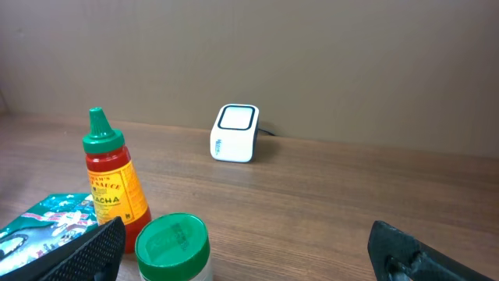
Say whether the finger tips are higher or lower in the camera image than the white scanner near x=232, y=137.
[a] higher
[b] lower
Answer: b
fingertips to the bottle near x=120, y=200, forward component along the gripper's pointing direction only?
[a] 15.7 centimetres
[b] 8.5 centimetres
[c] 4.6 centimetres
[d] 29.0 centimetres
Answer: a
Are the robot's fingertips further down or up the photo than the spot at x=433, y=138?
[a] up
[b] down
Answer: b
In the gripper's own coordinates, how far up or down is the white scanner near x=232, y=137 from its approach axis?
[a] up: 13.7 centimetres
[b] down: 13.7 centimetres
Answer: b
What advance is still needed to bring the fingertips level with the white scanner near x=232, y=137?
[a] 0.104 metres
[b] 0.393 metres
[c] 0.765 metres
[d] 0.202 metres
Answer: b
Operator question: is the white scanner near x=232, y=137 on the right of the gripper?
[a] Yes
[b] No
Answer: b
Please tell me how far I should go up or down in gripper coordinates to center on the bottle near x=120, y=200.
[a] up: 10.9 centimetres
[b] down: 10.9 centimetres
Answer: b
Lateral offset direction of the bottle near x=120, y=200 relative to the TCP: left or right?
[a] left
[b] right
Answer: a
